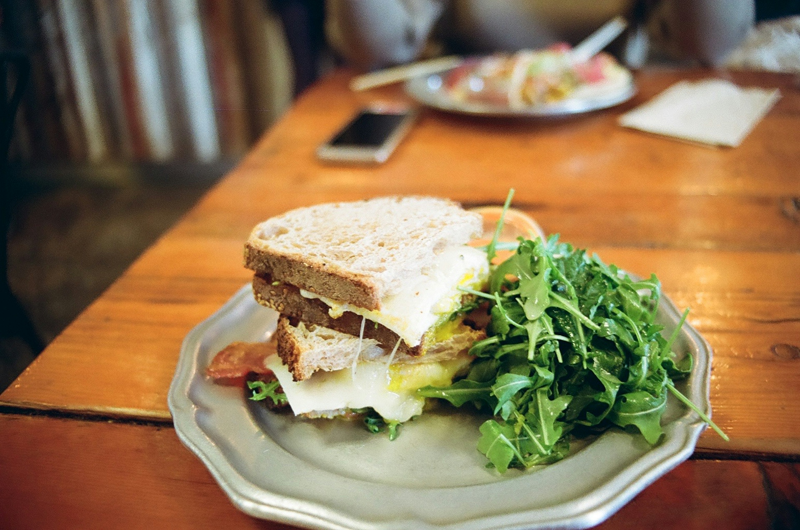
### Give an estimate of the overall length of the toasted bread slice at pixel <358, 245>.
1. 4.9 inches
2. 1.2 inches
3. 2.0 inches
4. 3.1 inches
1

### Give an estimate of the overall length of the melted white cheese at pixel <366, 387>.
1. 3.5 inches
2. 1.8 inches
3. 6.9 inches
1

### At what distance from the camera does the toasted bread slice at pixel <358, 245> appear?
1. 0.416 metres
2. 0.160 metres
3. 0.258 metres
1

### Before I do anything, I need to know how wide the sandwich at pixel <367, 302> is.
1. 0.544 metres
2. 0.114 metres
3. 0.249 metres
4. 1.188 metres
2

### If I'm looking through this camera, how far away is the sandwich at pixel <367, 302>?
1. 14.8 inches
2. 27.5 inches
1

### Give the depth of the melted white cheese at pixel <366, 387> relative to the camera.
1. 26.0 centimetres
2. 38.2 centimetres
2

